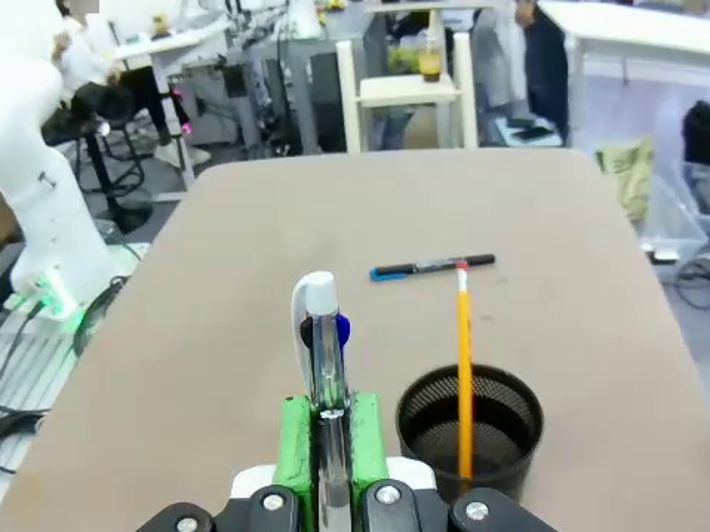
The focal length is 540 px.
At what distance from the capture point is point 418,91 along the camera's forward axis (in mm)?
1669

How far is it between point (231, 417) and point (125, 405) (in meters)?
0.11

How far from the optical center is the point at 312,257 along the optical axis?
1.940 ft

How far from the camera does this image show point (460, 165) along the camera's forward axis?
0.74 m

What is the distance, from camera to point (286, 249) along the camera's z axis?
0.61 metres

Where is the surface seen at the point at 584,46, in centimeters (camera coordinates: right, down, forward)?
(80.0, -77.2, 165.4)

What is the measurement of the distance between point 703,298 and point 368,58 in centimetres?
176.3

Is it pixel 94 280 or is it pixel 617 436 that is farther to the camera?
pixel 94 280

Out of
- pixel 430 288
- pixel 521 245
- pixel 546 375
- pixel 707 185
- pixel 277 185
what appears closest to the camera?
pixel 546 375

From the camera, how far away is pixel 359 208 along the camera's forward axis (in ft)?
2.19

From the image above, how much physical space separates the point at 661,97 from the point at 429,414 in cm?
407.1

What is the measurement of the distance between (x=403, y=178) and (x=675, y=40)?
53.50 inches

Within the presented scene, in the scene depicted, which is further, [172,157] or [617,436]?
[172,157]

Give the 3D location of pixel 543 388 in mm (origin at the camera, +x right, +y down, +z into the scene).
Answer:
(154, 97, 410)

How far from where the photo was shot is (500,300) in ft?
1.65

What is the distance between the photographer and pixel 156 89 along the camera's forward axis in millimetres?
2446

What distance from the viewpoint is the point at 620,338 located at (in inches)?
17.47

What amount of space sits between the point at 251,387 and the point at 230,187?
39.1 cm

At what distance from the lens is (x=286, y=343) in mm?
485

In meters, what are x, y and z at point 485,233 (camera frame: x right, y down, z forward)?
(0.148, -0.038, 0.597)

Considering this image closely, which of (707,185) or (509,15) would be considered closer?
(707,185)

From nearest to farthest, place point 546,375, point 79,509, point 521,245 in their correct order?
1. point 79,509
2. point 546,375
3. point 521,245

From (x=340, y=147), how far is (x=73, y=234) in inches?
76.11
